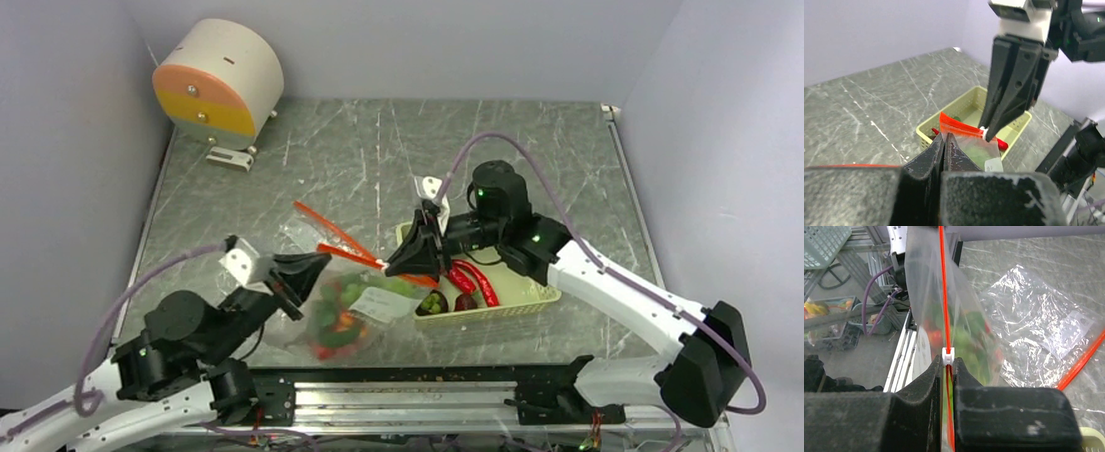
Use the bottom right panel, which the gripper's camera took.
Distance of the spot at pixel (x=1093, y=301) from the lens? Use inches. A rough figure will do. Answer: 17 in
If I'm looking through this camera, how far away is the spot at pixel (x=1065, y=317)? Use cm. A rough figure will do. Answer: 42 cm
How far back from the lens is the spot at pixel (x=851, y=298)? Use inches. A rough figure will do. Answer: 59 in
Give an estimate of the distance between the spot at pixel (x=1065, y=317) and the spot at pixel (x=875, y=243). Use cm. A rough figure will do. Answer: 70 cm
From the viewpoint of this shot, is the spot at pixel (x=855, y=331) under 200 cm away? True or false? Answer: true
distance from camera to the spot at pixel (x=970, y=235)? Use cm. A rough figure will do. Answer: 63 cm
